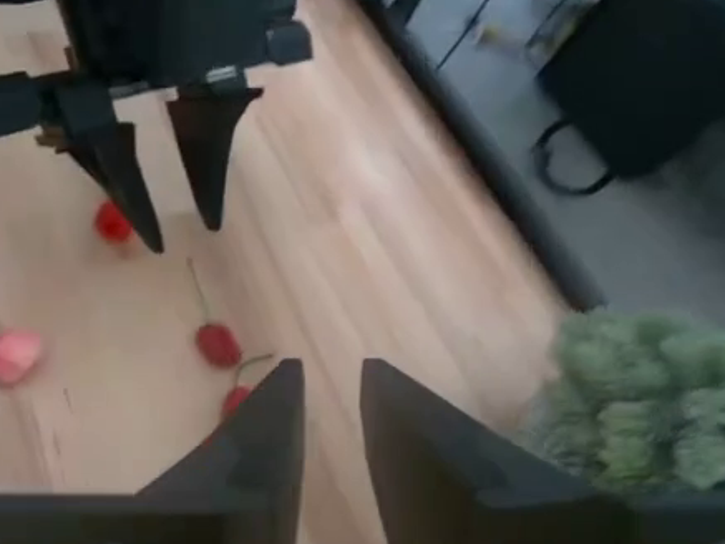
**Question:** What's the approach distance from the fingertips to the pink berry at pixel x=14, y=352 (inches)?
**Answer:** 5.2 inches.

**Question:** Q: how far are the fingertips from the small red berry at pixel x=216, y=340 (inches)?
**Answer:** 7.9 inches.

**Question:** How much left-right adjustment before the fingers are lined up with the pink berry at pixel x=14, y=352 (inches)?
**Answer:** Left: 5.6 inches.

